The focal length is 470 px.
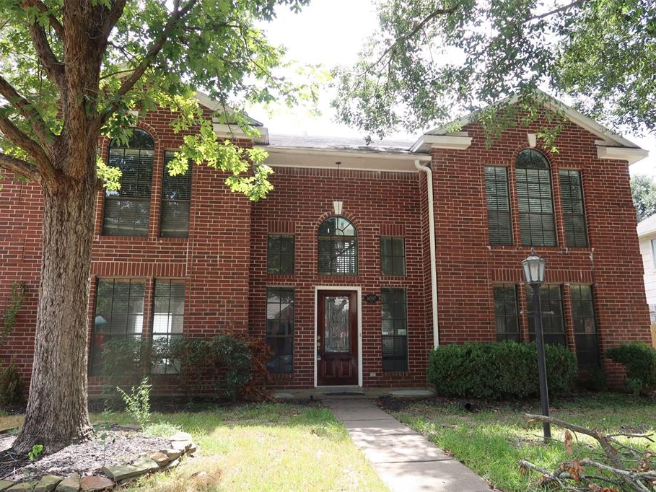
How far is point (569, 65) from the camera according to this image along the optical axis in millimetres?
8789

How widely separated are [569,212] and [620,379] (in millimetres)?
3935

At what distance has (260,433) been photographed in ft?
20.9

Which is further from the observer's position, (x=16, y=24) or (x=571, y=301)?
(x=571, y=301)

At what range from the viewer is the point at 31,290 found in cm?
917

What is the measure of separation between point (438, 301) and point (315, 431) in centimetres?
463

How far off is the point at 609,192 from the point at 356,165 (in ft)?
20.2

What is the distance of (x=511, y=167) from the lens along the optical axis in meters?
11.0

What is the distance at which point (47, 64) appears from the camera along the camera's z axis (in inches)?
216

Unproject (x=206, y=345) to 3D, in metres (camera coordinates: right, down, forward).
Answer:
(-2.30, 1.87, 8.81)

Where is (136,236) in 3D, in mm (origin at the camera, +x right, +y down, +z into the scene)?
(-3943, -185, 9629)

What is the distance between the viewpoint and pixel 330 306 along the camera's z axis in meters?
10.8

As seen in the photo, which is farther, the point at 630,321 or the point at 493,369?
the point at 630,321

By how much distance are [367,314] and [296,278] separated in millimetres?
1832

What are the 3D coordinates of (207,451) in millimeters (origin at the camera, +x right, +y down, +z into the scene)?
(-1390, 2376, 5381)

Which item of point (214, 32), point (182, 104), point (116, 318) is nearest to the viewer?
point (214, 32)

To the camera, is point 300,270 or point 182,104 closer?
point 182,104

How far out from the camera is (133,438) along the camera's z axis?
17.4 feet

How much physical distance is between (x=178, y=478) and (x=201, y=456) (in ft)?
2.67

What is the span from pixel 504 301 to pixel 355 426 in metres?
5.28

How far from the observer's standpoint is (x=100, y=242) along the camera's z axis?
942 centimetres

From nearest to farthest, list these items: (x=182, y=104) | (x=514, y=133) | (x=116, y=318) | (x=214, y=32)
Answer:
(x=214, y=32)
(x=182, y=104)
(x=116, y=318)
(x=514, y=133)

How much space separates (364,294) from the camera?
10690 millimetres
